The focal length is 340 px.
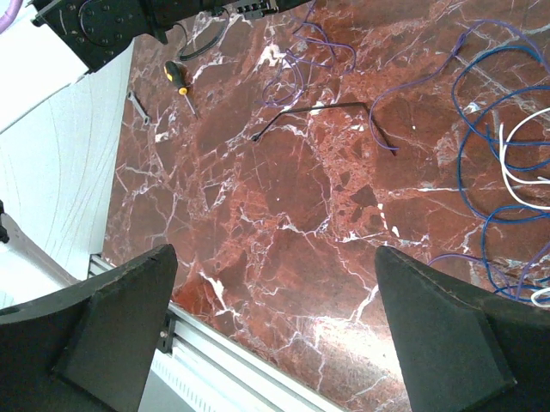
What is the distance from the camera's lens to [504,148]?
27.2cm

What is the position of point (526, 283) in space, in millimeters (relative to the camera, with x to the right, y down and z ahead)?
(192, 58, 257)

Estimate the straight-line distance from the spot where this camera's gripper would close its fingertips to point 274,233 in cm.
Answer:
28.8

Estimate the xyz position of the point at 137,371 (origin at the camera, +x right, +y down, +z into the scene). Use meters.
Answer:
(-0.044, 0.052, 0.106)

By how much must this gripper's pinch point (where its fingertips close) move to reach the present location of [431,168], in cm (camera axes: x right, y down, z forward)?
(14.9, -5.5, 16.3)

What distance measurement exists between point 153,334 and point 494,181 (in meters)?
0.282

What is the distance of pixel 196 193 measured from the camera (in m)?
0.562

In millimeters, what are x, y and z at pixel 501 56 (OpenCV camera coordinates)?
(190, -129, 283)

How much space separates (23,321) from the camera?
0.060m

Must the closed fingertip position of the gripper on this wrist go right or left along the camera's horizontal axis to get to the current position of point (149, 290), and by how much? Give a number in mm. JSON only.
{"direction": "left", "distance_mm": 38}

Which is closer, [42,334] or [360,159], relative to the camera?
[42,334]

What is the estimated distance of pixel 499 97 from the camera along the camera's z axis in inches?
11.04

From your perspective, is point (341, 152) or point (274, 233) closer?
point (341, 152)

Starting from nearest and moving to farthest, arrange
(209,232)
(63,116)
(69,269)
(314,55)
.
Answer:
1. (314,55)
2. (209,232)
3. (63,116)
4. (69,269)

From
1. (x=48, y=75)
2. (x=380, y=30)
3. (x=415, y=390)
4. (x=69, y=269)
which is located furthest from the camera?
(x=69, y=269)

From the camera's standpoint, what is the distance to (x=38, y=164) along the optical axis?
73.2cm

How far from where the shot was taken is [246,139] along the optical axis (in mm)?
492

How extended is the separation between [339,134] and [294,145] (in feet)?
0.214

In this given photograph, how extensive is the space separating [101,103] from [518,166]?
850 millimetres

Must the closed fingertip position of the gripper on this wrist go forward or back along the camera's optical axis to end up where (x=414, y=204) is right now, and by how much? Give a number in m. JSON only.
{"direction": "forward", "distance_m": 0.171}

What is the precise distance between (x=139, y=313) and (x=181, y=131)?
1.796 ft

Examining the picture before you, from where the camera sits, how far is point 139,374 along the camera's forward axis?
108mm

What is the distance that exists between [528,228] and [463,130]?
0.320ft

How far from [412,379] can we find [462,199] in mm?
230

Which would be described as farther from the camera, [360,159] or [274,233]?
[274,233]

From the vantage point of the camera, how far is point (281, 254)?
42.5cm

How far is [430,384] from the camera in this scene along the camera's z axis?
0.093 meters
